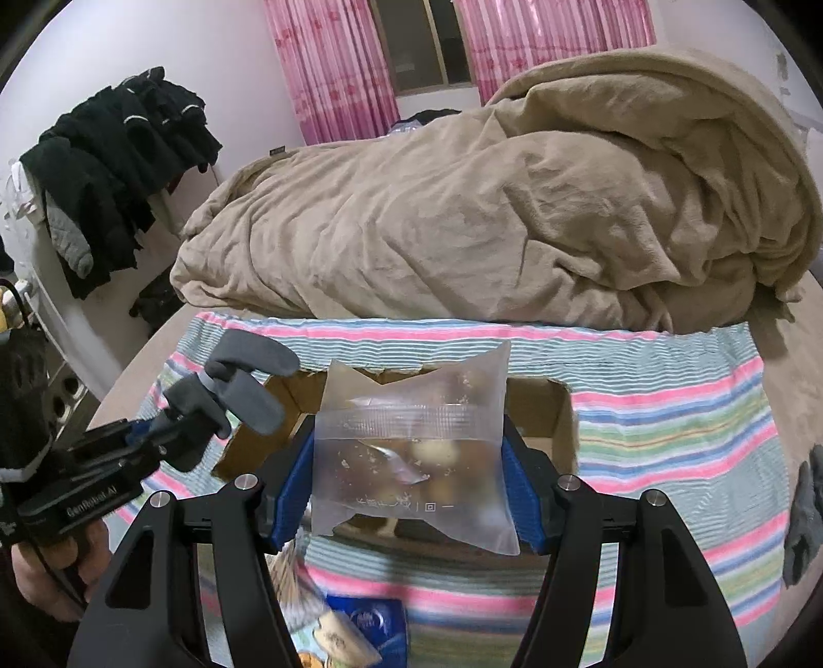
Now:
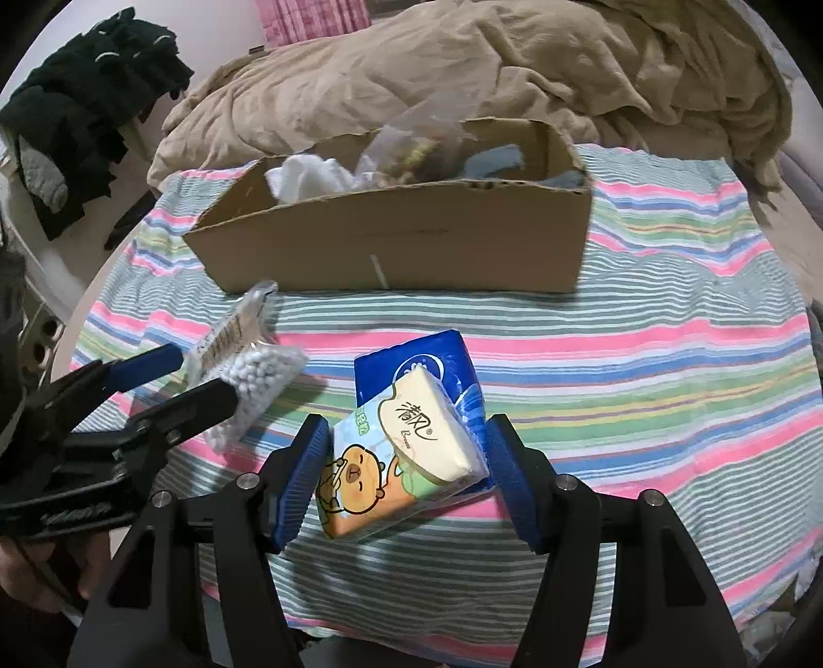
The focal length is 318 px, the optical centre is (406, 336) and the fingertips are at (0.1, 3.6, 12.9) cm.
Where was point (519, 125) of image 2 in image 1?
[534, 384]
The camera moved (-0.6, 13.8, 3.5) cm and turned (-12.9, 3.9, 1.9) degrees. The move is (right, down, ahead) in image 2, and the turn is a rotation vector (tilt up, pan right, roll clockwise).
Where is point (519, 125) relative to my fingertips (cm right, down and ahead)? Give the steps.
Match in image 1: (534, 384)
Lens distortion: too large to triangulate
Depth ~ 18.5 cm
Right of the camera ~ 8.3 cm
Down from the camera ~ -15.6 cm
Offset = (right, down, depth) - fingertips = (8.3, -15.6, 18.5) - (0.1, 3.6, 12.9) = (8.2, -19.2, 5.6) cm
Is that point where the fingertips would close? no
